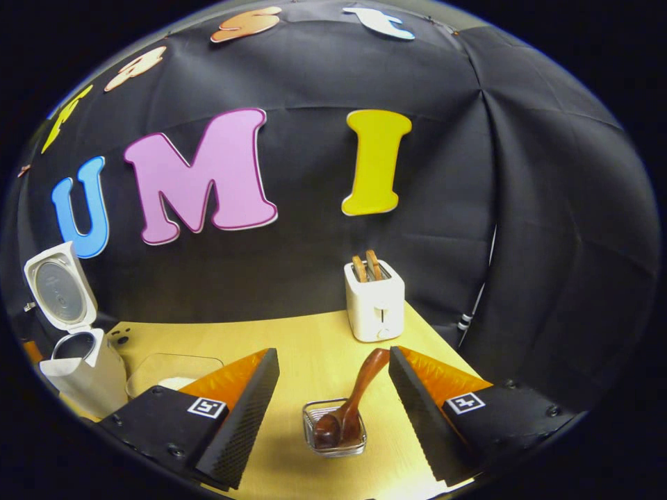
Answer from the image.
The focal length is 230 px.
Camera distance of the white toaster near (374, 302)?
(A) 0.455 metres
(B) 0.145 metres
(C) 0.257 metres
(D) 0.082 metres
(A) 0.455 metres
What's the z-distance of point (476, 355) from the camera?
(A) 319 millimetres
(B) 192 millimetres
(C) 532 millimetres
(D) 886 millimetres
(C) 532 millimetres
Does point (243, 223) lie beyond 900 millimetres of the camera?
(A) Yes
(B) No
(B) No
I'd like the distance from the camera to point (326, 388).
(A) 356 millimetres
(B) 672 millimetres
(A) 356 millimetres
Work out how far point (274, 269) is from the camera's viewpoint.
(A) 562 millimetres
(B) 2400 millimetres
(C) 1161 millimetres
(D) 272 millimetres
(A) 562 millimetres
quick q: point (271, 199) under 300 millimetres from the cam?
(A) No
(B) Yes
(A) No
